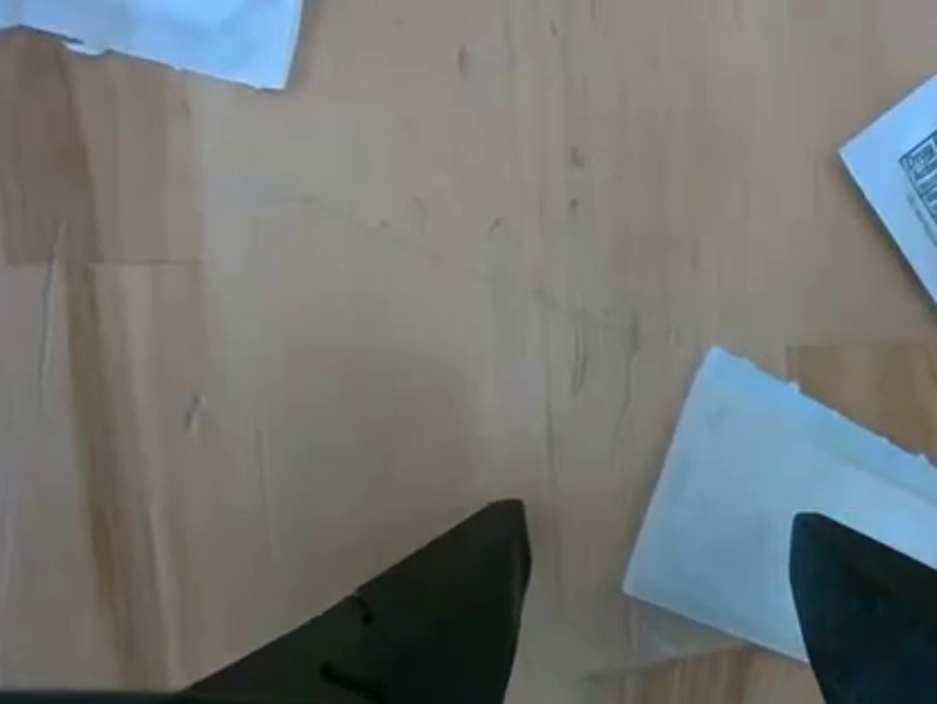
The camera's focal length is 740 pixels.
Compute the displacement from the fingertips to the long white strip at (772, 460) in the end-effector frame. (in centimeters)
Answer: 2.1cm right, then 0.8cm up, then 1.2cm forward.
